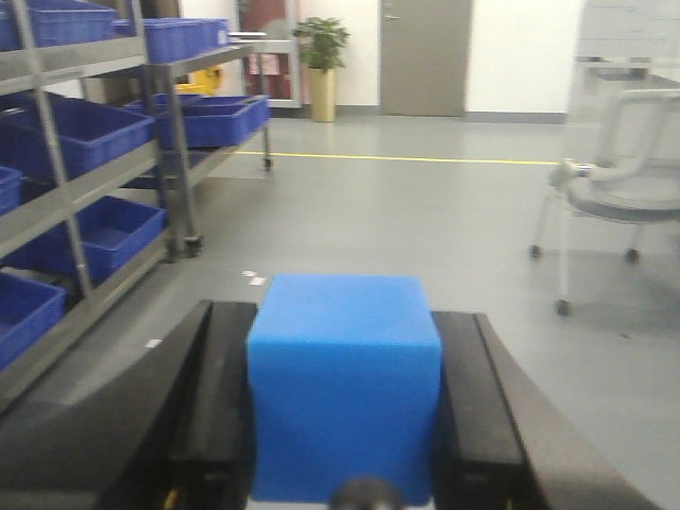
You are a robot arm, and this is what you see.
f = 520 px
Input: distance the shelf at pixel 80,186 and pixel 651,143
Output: Approximately 6.1ft.
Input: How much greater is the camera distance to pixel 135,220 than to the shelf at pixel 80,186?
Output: By about 1.8ft.
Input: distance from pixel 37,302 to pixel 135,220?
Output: 2.3ft
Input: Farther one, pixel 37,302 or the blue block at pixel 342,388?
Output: That's pixel 37,302.
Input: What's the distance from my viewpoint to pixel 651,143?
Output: 5.5ft or so.
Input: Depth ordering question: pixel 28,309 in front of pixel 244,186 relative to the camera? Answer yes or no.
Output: Yes.
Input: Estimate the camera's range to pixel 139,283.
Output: About 7.6ft from the camera.
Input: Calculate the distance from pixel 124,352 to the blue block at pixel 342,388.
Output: Around 6.4ft.
